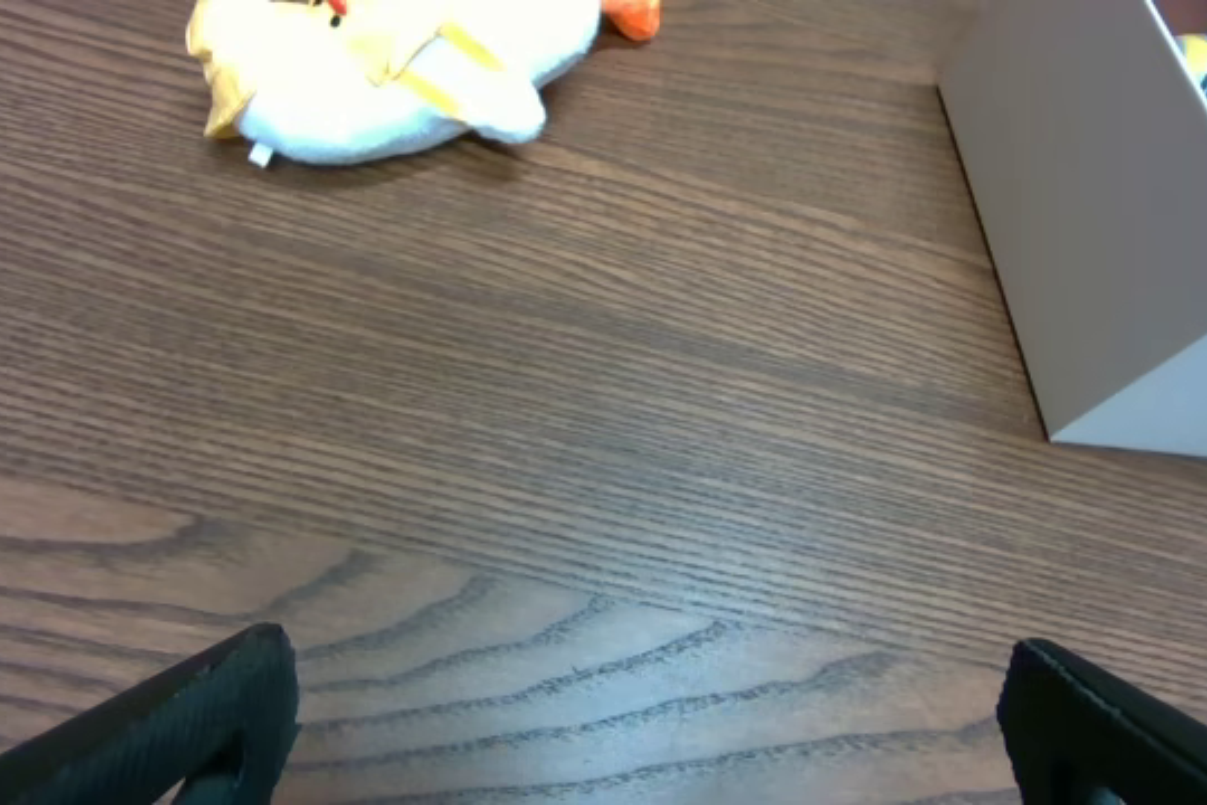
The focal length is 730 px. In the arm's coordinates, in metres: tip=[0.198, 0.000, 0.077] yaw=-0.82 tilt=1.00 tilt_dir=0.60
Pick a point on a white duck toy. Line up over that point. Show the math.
White duck toy: pixel (349, 79)
Going straight down, the gripper lands at: (564, 731)
Error right in the image ~ -0.080 m
Error up in the image ~ 0.171 m
Image right, in the arm's axes = (cos(yaw), sin(yaw)) = (cos(-0.82), sin(-0.82)) = (0.682, -0.731)
Image up, in the arm's axes = (-sin(yaw), cos(yaw)) = (0.731, 0.682)
Move = error right * image right + error up * image up = -0.080 * (0.682, -0.731) + 0.171 * (0.731, 0.682) = (0.070, 0.175) m
New position = tip + move = (0.198, 0.000) + (0.070, 0.175) = (0.268, 0.175) m
Length of the move = sqrt(0.070**2 + 0.175**2) = 0.188 m
Lined up before the move (within 0.02 m)? 0.188 >= 0.02, so no
